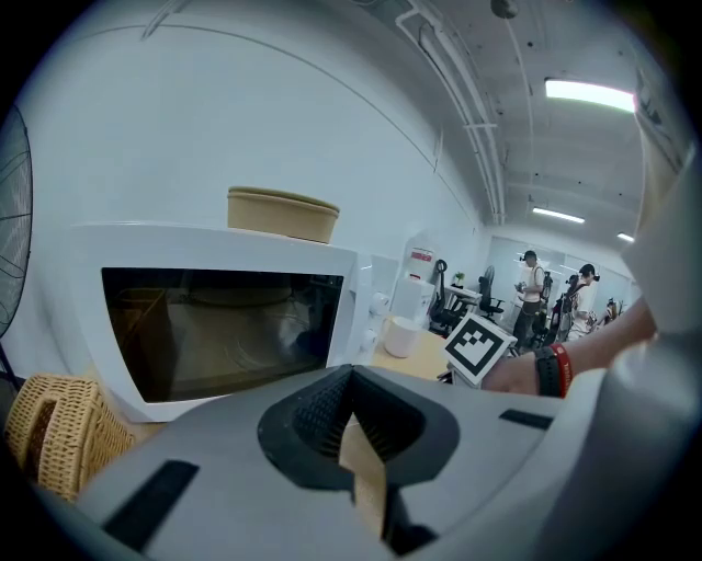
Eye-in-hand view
### how far apart the microwave at (219, 319) and the spot at pixel (403, 220)
[meters]
~1.58 m

### how far apart the spot at pixel (403, 285) and the spot at pixel (388, 248)
[meters]
~0.42 m

### how far apart the spot at pixel (309, 282) and the spot at pixel (456, 187)
[meters]
~2.92 m

### how far apart the spot at pixel (391, 215) and the spot at pixel (432, 283)
[meters]
~1.36 m

